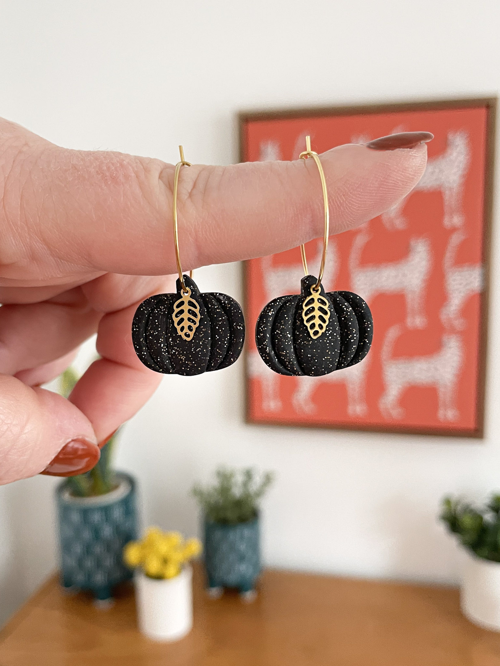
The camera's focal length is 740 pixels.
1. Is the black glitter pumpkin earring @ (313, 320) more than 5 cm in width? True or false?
False
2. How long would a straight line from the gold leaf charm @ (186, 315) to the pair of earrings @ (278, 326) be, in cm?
Approx. 1.8 cm
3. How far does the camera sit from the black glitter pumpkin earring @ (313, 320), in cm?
Approx. 14.3 cm
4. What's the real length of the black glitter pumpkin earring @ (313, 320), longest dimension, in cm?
Approx. 4.6 cm
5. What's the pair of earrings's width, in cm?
Approx. 4.5 cm
